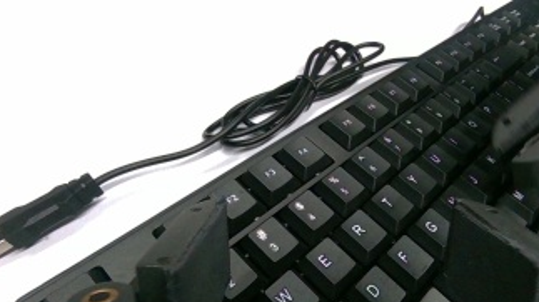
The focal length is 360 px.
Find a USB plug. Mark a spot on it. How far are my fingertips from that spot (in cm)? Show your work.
Where the fingertips would meet: at (339, 220), depth ≈ 11.2 cm
USB plug: at (37, 217), depth ≈ 12.9 cm
Ahead = object depth - fingertip depth = 12.9 - 11.2 = 1.7 cm
Right of the fingertips ≈ -10.7 cm
Down from the fingertips ≈ 0.0 cm
Total distance = sqrt(ahead^2 + right^2 + down^2) = sqrt(1.7^2 + (-10.7)^2 + 0.0^2) = 10.8 cm
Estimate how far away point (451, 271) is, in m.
0.092
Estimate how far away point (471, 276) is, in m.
0.083
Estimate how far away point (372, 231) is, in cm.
13.4
